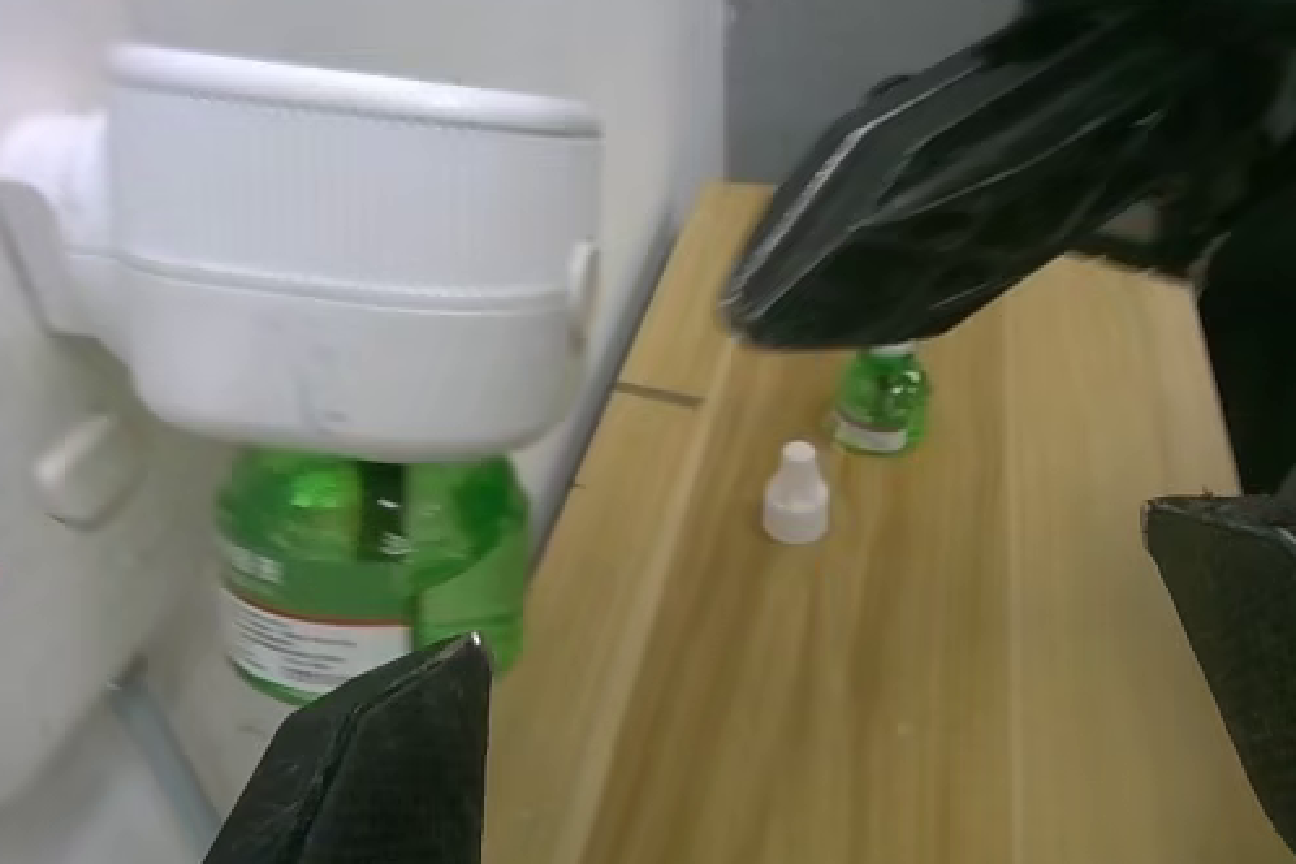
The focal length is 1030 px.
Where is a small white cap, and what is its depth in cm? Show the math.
Position in the image: (795, 493)
Opposite edges: (795, 441), (795, 545)
Apparent size = 545 − 441 = 104 px
Real size ≈ 4.2 cm
Distance = focal length × real size / apparent size = 1030 × 4.2 / 104 = 41.6 cm
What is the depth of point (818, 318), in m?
0.123
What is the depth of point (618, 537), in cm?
41.1
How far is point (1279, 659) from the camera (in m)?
0.081
